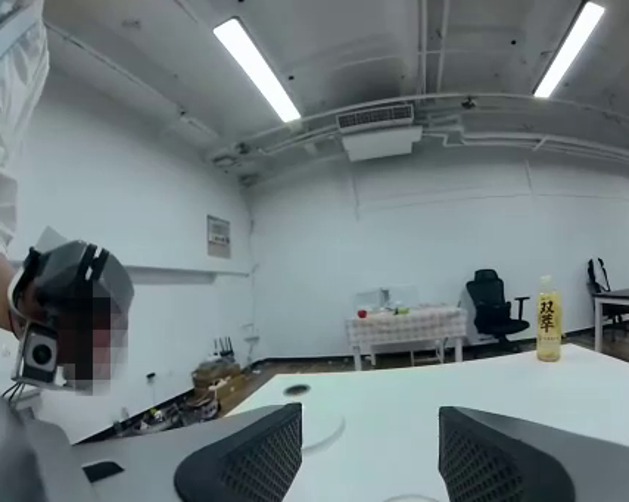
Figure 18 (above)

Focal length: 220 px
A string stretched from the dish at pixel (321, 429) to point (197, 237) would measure 2.79 m.
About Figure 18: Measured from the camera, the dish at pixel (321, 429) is 0.28 m away.
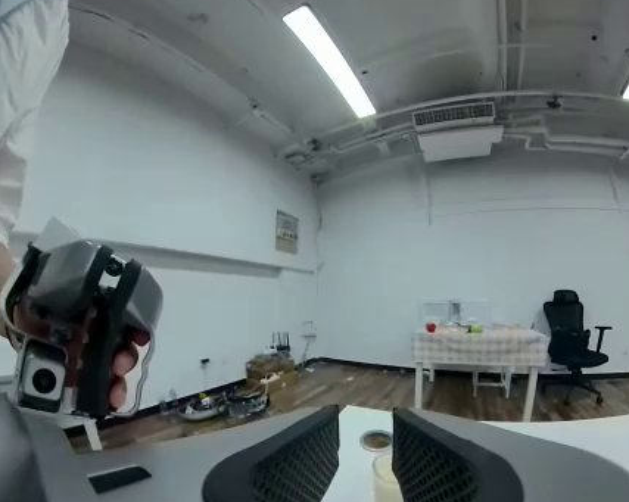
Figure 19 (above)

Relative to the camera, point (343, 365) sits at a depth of 2.85 m.
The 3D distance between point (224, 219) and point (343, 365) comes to 2.40 m.
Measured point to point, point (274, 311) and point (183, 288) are 1.14 m apart.
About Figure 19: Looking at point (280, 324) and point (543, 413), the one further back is point (280, 324).
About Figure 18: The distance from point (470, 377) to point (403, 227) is 2.63 m.
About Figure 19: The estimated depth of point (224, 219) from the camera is 2.34 m.
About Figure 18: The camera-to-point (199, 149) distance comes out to 2.80 m.
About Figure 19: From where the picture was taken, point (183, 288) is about 2.00 m away.
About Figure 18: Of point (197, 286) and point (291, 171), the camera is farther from point (291, 171).
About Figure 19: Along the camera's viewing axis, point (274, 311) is 2.76 m out.
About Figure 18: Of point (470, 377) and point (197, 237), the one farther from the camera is point (197, 237).
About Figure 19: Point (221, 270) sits 2.33 m from the camera.
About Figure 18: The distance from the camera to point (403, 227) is 2.77 m.
